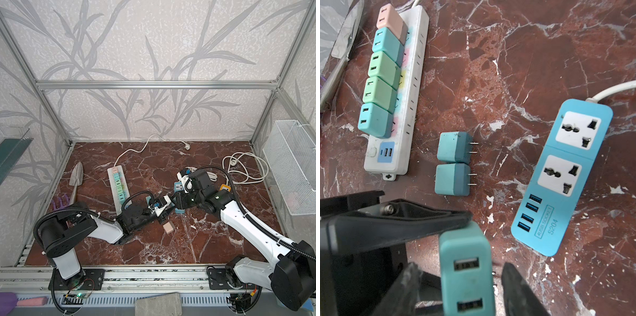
Q: Please report the left/right offset of the teal plug near <467, 273> from the gripper.
A: 0.004 m right.
Q: Where's the blue power strip near <562, 176> relative to the claw, left or right?
(A) left
(B) right
A: B
Q: Which horizontal and vertical shift centers the end effector on the white power strip near <413, 85>?
(A) 0.082 m right / 0.059 m up
(B) 0.082 m left / 0.059 m up
(C) 0.082 m left / 0.059 m down
(D) 0.082 m right / 0.059 m down
A: B
Q: For this image, determine the depth of the white power strip near <413, 85>.
(A) 0.662 m
(B) 0.333 m
A: B
